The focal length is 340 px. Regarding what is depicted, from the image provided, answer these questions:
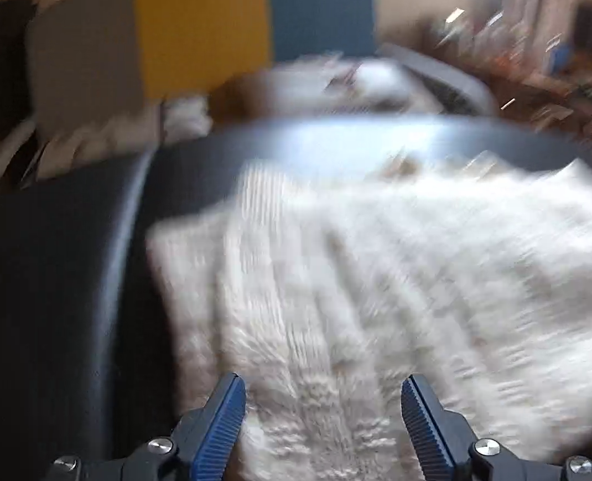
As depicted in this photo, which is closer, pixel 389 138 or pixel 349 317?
pixel 349 317

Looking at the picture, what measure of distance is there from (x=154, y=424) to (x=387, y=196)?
221 mm

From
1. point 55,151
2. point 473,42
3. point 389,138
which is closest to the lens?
point 389,138

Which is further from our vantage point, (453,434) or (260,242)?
(260,242)

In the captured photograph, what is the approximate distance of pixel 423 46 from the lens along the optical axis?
1267 millimetres

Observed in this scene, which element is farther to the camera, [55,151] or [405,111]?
[405,111]

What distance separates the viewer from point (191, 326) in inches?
6.65

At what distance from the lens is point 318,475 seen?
11.4 centimetres

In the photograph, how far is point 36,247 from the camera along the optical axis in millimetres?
264

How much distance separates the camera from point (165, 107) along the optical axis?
0.738 m

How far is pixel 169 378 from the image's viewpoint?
172 millimetres

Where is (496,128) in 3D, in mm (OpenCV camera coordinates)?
(333, -204, 489)

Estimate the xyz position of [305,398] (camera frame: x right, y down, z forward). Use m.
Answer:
(0.003, 0.069, 0.138)

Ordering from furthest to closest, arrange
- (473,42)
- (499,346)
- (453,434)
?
(473,42), (499,346), (453,434)

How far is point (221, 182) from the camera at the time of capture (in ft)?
1.063

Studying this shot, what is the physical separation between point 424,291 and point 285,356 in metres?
0.089

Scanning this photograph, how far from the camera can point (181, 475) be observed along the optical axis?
0.063 m

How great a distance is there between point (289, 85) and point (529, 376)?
0.839 meters

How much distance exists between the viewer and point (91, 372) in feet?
0.565

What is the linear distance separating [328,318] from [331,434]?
0.197 feet

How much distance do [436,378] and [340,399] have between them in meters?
0.048

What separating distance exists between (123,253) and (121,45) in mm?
835

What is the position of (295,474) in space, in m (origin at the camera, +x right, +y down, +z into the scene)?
(-0.002, 0.093, 0.113)
